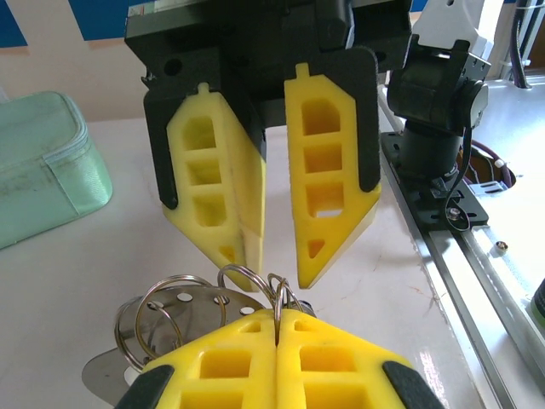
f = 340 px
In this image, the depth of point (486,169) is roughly 407 mm.
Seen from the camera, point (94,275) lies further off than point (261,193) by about 194 mm.
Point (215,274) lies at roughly 319 mm from the camera.
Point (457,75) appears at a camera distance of 293 mm.
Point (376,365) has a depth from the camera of 64 mm.
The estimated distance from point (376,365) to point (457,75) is 307 mm.
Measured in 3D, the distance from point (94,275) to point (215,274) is 123 mm.
